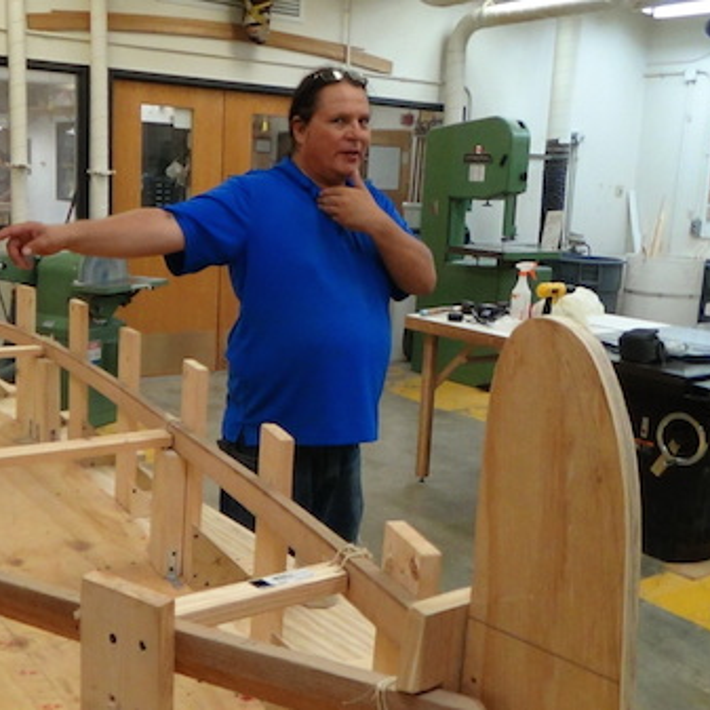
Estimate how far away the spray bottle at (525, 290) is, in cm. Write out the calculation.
Endpoints: (526, 261), (519, 319)
Actual span ≈ 27.1 cm
Span in the image = √((526 - 519)² + (319 - 261)²) = 58 px
Focal length ≈ 890 px
Distance = focal length × actual span / span in the image = 890 × 27.1 / 58 = 415.8 cm
